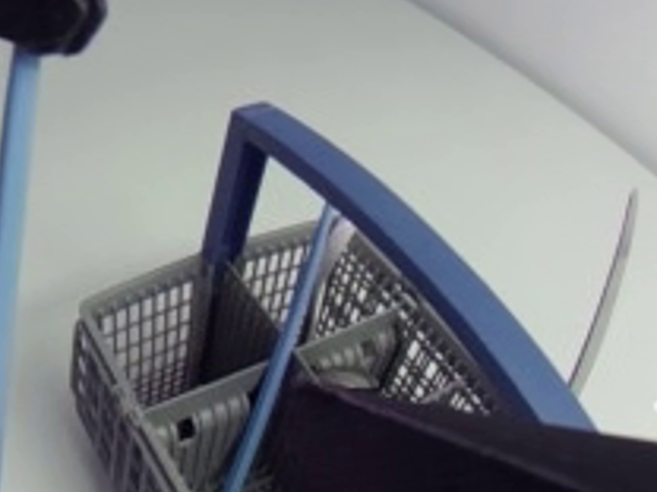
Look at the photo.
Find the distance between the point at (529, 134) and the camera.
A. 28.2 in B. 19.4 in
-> A.
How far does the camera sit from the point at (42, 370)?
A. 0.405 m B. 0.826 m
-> A.
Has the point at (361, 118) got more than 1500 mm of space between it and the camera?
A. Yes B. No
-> B.
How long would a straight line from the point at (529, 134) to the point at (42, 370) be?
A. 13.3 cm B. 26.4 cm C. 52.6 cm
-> C.
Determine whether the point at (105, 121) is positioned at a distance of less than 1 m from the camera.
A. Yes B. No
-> A.
